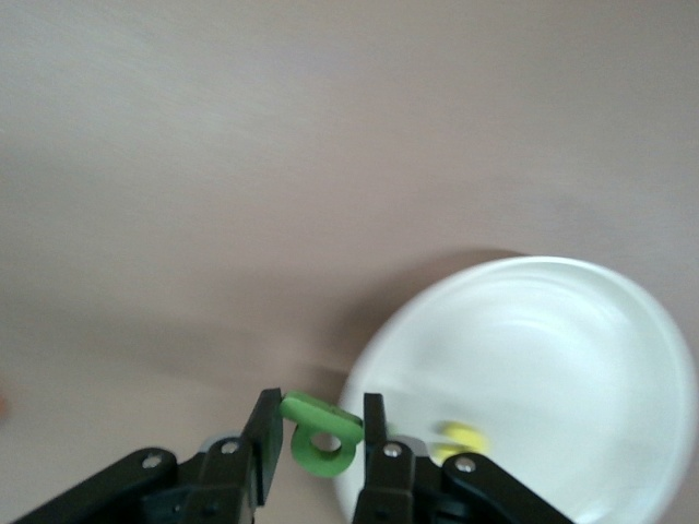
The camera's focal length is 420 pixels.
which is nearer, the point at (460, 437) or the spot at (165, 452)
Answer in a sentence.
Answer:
The spot at (165, 452) sits closer.
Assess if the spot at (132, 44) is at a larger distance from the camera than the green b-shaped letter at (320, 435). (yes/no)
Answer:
yes
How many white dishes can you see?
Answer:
There is one white dish.
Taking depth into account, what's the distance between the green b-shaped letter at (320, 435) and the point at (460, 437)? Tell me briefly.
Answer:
approx 111 millimeters
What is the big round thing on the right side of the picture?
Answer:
It looks like a shallow, round white dish, such as a plate or bowl.
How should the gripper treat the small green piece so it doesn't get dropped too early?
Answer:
Keep a steady, gentle grip on it and only open the jaws once it is where it should be set down.
